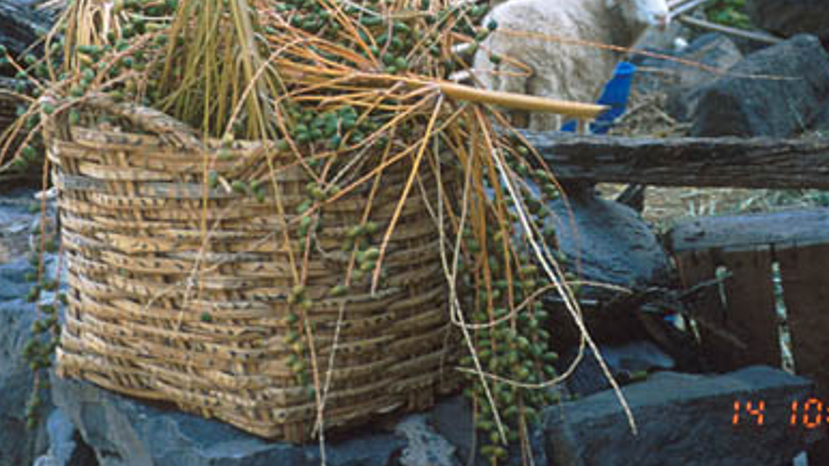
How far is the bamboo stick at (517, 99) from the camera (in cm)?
185.8
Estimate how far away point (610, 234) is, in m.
2.611
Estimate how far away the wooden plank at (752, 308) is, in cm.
256.6
